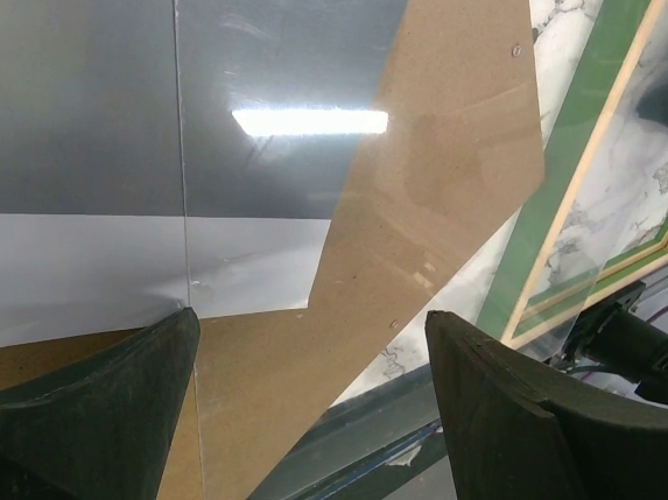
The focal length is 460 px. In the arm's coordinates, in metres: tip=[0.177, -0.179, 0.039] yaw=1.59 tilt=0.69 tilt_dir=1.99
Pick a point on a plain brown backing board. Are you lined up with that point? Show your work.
Plain brown backing board: at (435, 184)
Where the gripper would land if it went straight down: (272, 284)
Gap right in the picture ≈ 0.080 m
Gap up in the picture ≈ 0.016 m
Picture right, in the arm's axes = (cos(yaw), sin(yaw)) = (cos(1.59), sin(1.59)) = (-0.019, 1.000)
Picture up, in the arm's axes = (-sin(yaw), cos(yaw)) = (-1.000, -0.019)
Move = gap right × picture right + gap up × picture up = 0.080 × (-0.019, 1.000) + 0.016 × (-1.000, -0.019) = (-0.018, 0.080) m
New position = tip + move = (0.177, -0.179) + (-0.018, 0.080) = (0.159, -0.099) m
Distance to move = √((-0.018)² + 0.080²) = 0.082 m
Lined up (within 0.02 m)? 0.082 ≥ 0.02, so no
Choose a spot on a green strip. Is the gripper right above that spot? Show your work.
Green strip: at (603, 62)
Where the gripper would land if it went straight down: (272, 284)
Gap right in the picture ≈ 0.179 m
Gap up in the picture ≈ 0.056 m
Picture right, in the arm's axes = (cos(yaw), sin(yaw)) = (cos(1.59), sin(1.59)) = (-0.019, 1.000)
Picture up, in the arm's axes = (-sin(yaw), cos(yaw)) = (-1.000, -0.019)
Move = gap right × picture right + gap up × picture up = 0.179 × (-0.019, 1.000) + 0.056 × (-1.000, -0.019) = (-0.059, 0.178) m
New position = tip + move = (0.177, -0.179) + (-0.059, 0.178) = (0.118, -0.001) m
Distance to move = √((-0.059)² + 0.178²) = 0.188 m
Lined up (within 0.02 m)? 0.188 ≥ 0.02, so no
